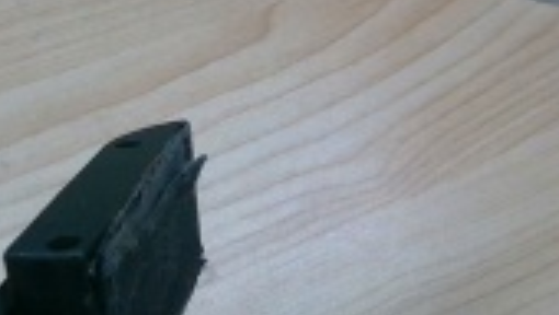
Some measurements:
The spot at pixel x=60, y=136 to the spot at pixel x=44, y=247, how far?
[1] 7.8cm
[2] 13.2cm
2
Let me know the depth of the spot at pixel x=415, y=251.
[1] 71.4cm
[2] 35.8cm
[3] 17.9cm
3
What distance separates the spot at pixel x=514, y=244 from the spot at pixel x=307, y=77?
[1] 3.6cm
[2] 8.0cm
[3] 11.8cm
[4] 5.4cm
2
How far is the spot at pixel x=116, y=8 from me, looking through this camera?
[1] 38.5cm
[2] 63.0cm
[3] 23.6cm
[4] 103.0cm
3
